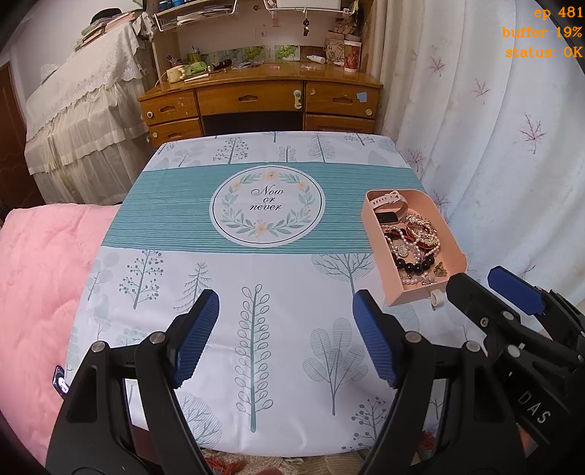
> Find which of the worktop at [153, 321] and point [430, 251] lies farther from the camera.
point [430, 251]
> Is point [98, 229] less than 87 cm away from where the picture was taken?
yes
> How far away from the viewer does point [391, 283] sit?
26.2 cm
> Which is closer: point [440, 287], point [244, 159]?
point [440, 287]
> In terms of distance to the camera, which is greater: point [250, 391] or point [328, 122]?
point [328, 122]
